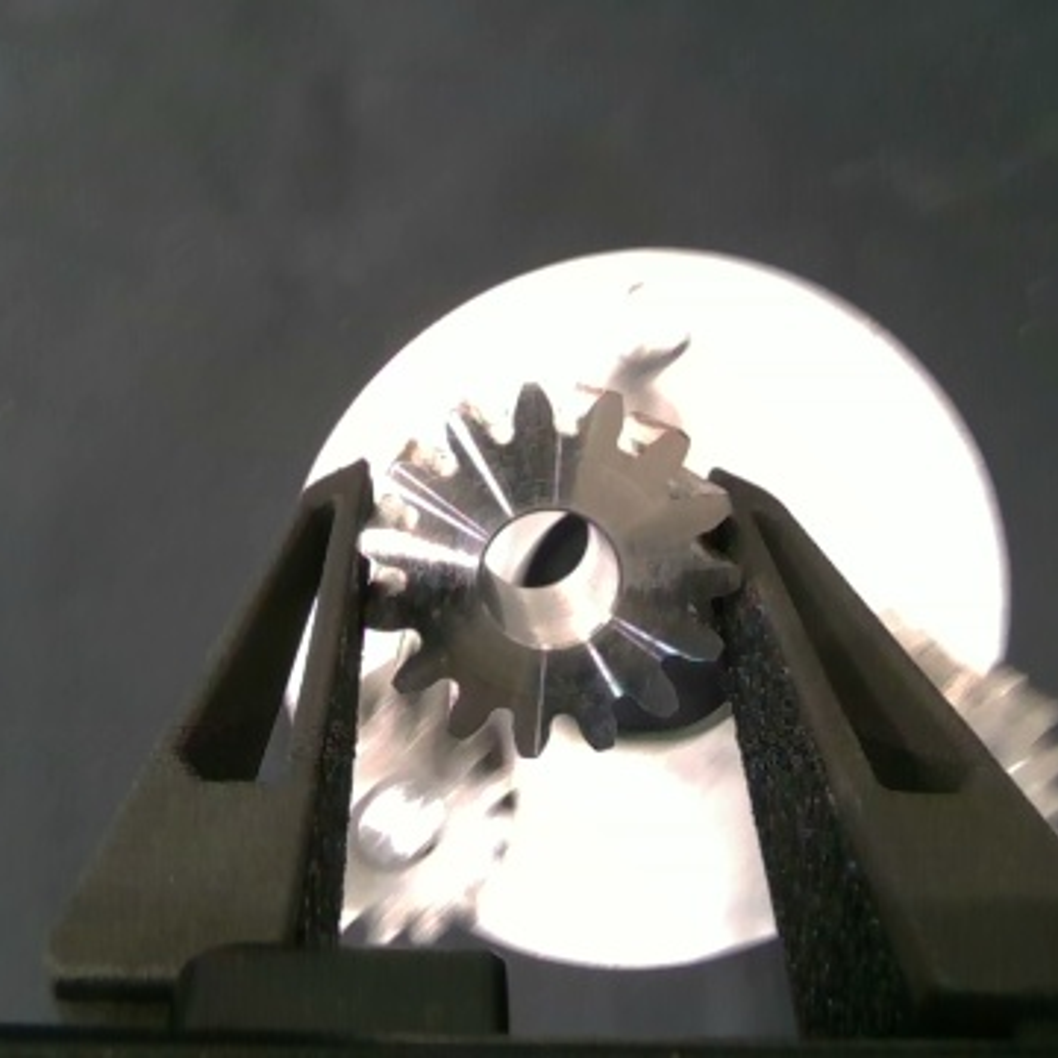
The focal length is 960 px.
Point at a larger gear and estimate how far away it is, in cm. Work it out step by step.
Pixel: (551, 645)
Edge pixels: (528, 386), (567, 713)
Size in the image = √((567 − 528)² + (713 − 386)²) = 329 px
True size ≈ 3.6 cm
Depth = focal length × true size / size in the image = 960 × 3.6 / 329 = 10.5 cm
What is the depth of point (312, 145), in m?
0.185
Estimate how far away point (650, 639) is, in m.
0.106
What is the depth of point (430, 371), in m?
0.183
